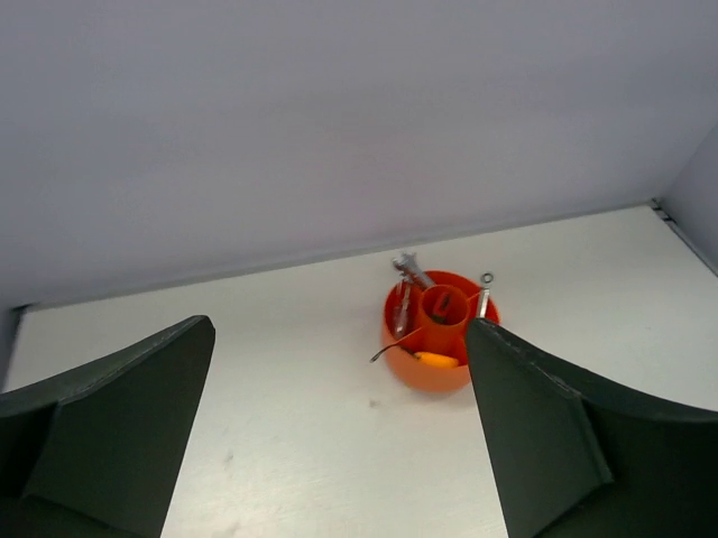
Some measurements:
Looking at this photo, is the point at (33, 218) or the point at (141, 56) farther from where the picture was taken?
point at (33, 218)

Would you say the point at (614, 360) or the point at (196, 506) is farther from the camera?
point at (614, 360)

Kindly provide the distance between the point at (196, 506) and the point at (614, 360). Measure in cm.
58.9

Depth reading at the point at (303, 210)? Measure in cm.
67.1

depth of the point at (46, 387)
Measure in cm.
8.6

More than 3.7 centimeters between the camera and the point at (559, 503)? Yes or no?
yes

